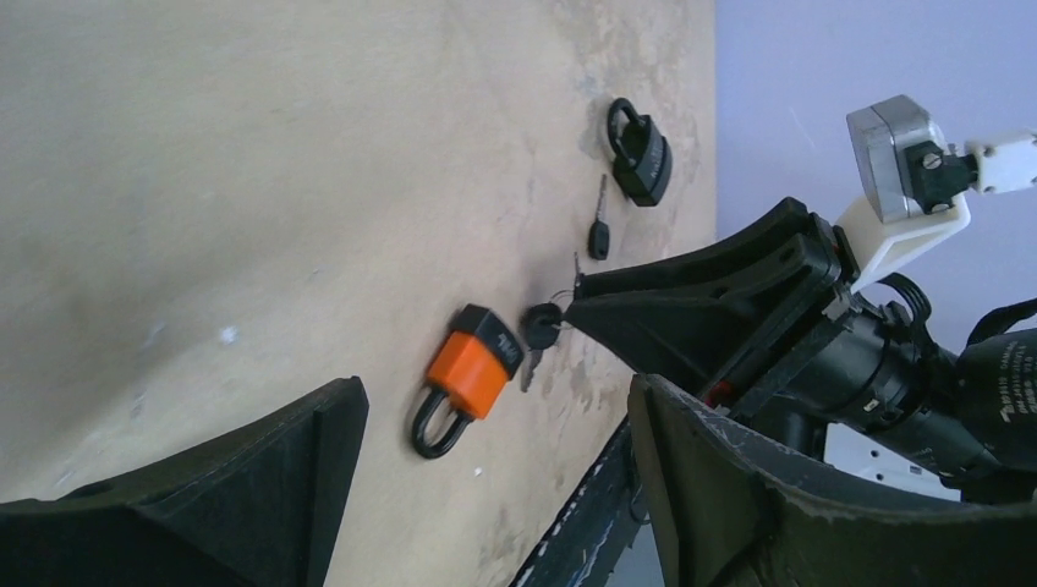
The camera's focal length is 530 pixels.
xyz of the key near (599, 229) relative to the camera, in inches, axes x right, y down, z forward. Answer: (2.1, -2.0, 15.0)
